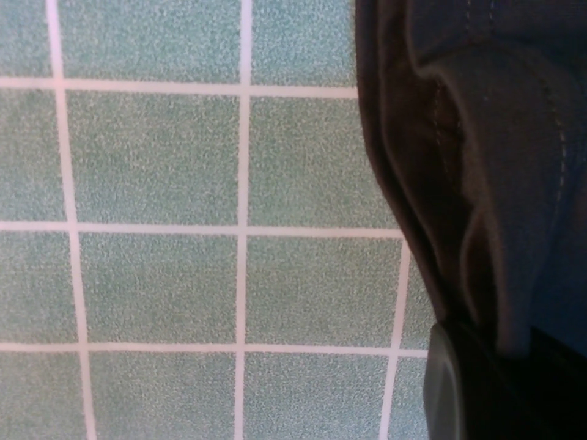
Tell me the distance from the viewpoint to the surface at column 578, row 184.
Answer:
Approx. 138mm.
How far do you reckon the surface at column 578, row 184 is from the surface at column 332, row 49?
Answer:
Approx. 68mm.
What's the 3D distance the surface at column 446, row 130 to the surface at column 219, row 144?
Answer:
Approx. 58mm.
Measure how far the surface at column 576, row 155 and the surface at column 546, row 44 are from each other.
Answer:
Approx. 28mm.
